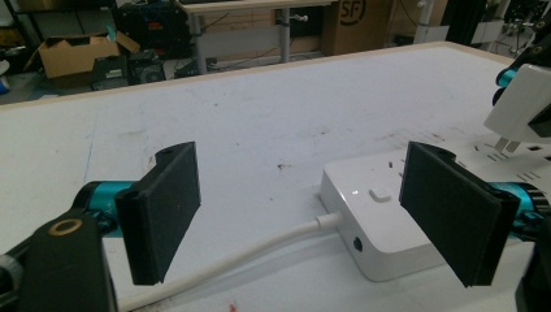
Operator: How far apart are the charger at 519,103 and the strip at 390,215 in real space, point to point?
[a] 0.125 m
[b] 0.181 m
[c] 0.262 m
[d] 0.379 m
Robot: a
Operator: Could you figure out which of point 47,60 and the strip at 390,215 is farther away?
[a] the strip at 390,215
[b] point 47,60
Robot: b
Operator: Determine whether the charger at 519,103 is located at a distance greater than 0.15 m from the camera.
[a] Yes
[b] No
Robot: a
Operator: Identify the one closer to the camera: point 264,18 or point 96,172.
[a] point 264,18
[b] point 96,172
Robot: b
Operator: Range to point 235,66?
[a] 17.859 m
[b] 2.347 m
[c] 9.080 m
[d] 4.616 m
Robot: b
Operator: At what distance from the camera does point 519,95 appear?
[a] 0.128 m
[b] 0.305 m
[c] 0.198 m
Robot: c
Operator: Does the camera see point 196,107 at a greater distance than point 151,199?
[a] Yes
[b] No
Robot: a
